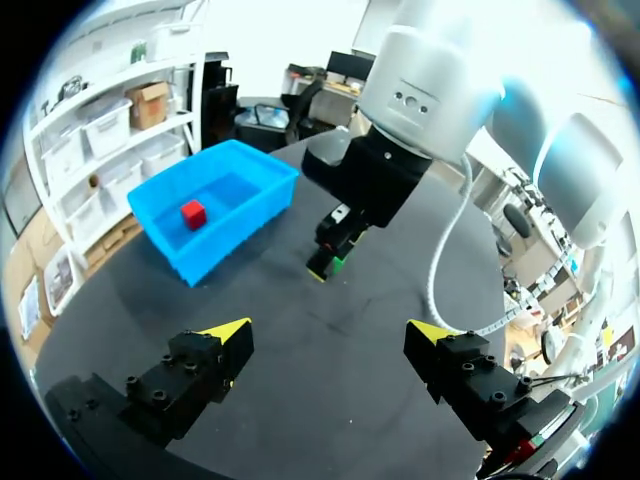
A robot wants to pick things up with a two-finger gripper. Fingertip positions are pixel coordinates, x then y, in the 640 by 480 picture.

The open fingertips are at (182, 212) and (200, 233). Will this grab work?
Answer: Yes

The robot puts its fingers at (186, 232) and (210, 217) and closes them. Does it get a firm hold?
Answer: Yes

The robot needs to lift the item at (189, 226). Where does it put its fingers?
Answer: [[173, 227], [217, 218]]

